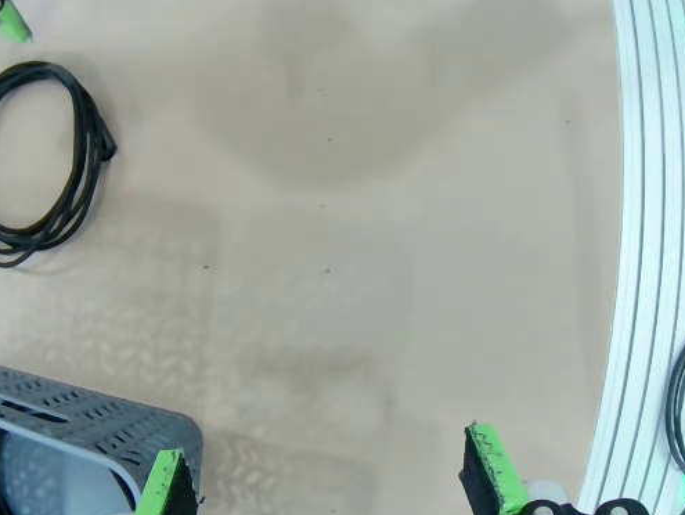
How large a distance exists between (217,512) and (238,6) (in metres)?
0.377

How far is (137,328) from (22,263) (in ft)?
0.376

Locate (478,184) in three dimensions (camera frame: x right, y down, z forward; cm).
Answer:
(9.3, -5.0, 33.3)

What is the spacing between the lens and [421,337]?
0.327m

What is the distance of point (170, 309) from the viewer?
33.1 cm

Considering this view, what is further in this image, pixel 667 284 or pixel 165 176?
pixel 667 284

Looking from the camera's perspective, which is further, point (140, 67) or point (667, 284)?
point (667, 284)

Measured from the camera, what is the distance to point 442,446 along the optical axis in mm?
323

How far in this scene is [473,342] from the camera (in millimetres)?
327

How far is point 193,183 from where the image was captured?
33.6 centimetres

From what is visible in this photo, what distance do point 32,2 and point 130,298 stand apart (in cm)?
29.3

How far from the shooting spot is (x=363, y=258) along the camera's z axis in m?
0.331

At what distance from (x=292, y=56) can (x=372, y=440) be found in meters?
0.275

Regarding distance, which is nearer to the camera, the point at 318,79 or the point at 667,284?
the point at 318,79

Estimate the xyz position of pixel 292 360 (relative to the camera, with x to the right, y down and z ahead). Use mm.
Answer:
(-33, 68, 328)

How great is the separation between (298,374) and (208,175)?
150 mm

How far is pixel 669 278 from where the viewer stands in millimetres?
471

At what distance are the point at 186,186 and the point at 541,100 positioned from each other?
0.262 m

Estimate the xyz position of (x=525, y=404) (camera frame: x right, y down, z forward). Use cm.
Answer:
(12.8, 10.1, 32.3)

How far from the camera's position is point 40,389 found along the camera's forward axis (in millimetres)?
293

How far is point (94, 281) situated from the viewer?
1.093 feet
